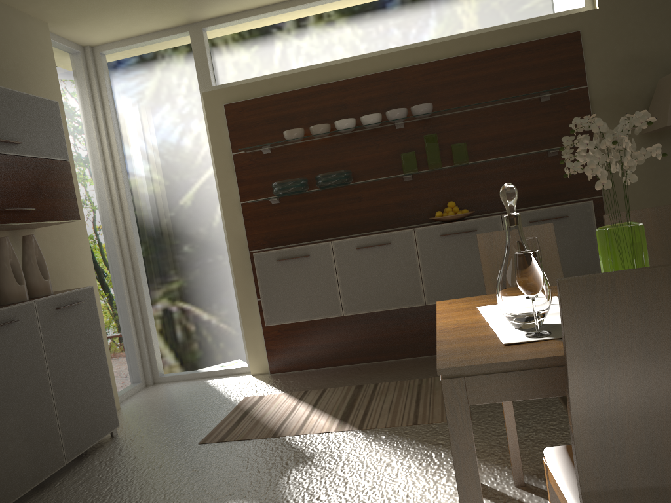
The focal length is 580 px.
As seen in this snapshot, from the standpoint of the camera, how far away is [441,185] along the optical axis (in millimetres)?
4475

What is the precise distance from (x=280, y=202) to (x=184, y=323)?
142cm

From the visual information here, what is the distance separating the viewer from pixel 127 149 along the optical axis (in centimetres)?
506

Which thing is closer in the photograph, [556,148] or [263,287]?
[556,148]

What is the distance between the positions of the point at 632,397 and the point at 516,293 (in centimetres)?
52

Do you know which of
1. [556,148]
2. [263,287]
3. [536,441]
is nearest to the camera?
[536,441]

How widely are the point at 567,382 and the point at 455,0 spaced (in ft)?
13.1

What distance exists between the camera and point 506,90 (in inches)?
171

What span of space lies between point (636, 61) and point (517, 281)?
343 centimetres

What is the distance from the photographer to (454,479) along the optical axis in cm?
253

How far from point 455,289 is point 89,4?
3.33 metres

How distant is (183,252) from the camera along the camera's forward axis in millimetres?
5056

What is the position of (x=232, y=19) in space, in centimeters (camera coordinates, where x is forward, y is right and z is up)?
(479, -85, 191)

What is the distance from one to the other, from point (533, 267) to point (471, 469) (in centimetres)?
55

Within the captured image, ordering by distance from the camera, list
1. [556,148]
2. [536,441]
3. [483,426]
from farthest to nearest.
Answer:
1. [556,148]
2. [483,426]
3. [536,441]

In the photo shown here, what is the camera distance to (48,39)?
434cm

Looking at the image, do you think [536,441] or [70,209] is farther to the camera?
[70,209]

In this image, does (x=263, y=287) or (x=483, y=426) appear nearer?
(x=483, y=426)

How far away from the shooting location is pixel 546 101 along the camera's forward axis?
4.30m

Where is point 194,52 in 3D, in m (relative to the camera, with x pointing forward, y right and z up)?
(4.87, -1.18, 1.67)

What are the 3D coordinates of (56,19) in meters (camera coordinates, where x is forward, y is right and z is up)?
(4.34, -2.08, 1.73)

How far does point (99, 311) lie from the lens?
446 centimetres

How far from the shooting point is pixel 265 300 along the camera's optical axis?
4440 mm
